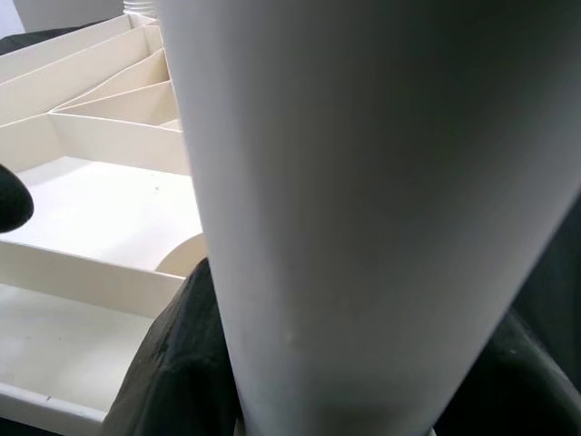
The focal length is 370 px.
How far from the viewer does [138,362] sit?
6.1 centimetres

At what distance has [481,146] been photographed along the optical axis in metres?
0.04

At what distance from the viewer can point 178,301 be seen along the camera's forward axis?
0.07 m

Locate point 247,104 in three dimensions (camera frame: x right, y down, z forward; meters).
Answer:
(-0.005, -0.014, 0.047)

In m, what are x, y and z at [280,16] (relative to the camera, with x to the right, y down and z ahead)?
(-0.001, -0.022, 0.040)

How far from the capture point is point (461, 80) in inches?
1.60

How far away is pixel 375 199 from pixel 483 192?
1.4 cm

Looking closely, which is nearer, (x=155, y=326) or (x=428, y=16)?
(x=428, y=16)

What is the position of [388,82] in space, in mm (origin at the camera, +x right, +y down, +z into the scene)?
(11, -15, 41)

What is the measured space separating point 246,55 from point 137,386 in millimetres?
51

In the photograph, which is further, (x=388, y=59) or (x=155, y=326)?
(x=155, y=326)

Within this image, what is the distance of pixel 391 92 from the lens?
0.04m

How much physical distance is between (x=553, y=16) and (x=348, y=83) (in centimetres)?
2.2

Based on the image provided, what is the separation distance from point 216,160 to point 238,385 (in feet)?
0.13

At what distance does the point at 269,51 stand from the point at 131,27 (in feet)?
1.71

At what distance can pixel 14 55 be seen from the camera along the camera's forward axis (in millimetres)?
361

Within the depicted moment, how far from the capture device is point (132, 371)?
6.1 centimetres

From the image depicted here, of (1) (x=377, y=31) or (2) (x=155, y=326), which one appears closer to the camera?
(1) (x=377, y=31)

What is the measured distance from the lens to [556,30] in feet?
0.13

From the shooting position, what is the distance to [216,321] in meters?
0.06
